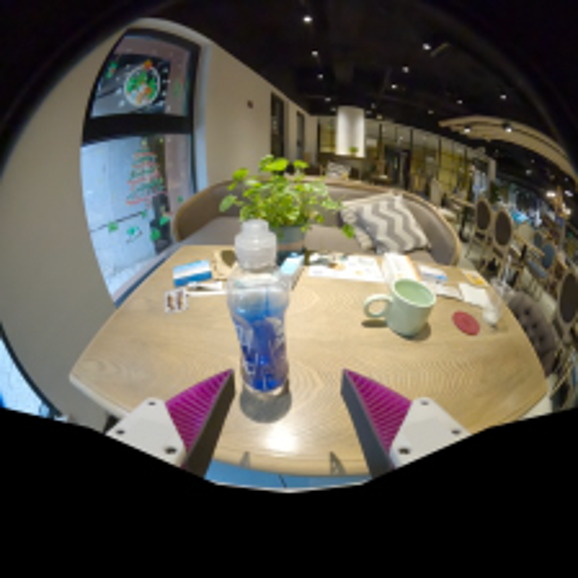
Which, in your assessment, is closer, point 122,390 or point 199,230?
point 122,390

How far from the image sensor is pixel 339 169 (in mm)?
3455

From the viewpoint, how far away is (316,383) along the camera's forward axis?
0.325 meters

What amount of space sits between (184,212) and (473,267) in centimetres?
346.5

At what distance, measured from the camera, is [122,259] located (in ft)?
3.451

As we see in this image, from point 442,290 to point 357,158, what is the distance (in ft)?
15.156

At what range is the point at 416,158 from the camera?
15.403 feet

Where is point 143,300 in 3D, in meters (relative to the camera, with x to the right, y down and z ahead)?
(-0.377, 0.033, 0.488)

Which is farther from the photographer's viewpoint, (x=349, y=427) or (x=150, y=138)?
(x=150, y=138)

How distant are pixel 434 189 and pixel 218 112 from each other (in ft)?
11.420

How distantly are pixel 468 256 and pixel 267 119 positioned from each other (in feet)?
12.527

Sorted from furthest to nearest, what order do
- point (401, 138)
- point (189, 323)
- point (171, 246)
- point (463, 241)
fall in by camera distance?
point (401, 138)
point (463, 241)
point (171, 246)
point (189, 323)

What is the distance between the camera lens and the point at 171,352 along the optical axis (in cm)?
36.1

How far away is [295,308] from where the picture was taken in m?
0.481

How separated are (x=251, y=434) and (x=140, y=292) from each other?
479 mm

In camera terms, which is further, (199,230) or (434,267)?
(199,230)

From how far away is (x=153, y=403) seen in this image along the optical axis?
0.284 ft

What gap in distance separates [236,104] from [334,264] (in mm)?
2385

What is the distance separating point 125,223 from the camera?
3.374 feet

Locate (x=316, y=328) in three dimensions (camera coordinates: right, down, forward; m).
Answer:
(0.050, 0.080, 0.429)

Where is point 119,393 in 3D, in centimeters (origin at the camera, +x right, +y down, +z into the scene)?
(-29.0, 18.0, 26.3)

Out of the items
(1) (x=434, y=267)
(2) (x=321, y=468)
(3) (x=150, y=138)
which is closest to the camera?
(2) (x=321, y=468)

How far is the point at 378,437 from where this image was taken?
72 mm
